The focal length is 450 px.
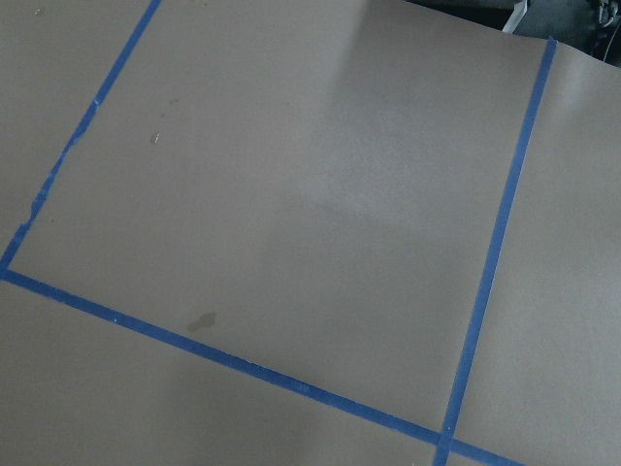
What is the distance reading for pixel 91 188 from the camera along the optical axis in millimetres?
411

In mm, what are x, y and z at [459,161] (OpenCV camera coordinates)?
(141, -67, 427)

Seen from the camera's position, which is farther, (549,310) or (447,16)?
(447,16)

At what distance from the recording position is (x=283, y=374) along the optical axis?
0.371m

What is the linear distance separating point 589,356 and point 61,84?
547 mm

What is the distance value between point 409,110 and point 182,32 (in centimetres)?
24.5

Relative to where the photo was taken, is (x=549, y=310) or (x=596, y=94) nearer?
(x=549, y=310)

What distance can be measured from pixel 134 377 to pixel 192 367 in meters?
0.048

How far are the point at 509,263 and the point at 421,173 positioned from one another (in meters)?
0.114

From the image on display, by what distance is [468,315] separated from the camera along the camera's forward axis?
1.273 ft

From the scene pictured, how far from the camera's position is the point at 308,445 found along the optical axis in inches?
14.06

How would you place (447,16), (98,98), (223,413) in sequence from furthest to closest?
1. (447,16)
2. (98,98)
3. (223,413)

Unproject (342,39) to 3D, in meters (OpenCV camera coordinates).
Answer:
(0.031, -0.198, 0.462)

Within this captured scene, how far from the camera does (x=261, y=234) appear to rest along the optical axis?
0.403 m

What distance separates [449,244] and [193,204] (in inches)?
9.26

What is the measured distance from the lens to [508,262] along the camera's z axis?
15.81 inches

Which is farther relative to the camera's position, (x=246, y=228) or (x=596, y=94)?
(x=596, y=94)

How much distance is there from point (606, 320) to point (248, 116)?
1.222 feet

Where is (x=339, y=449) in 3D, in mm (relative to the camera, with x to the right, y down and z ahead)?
(22, 173, 357)

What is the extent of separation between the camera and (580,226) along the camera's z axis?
0.412 m

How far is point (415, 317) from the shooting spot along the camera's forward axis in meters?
0.386

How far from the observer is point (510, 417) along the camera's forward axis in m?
0.366

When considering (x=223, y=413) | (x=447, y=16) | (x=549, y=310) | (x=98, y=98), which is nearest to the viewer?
(x=223, y=413)
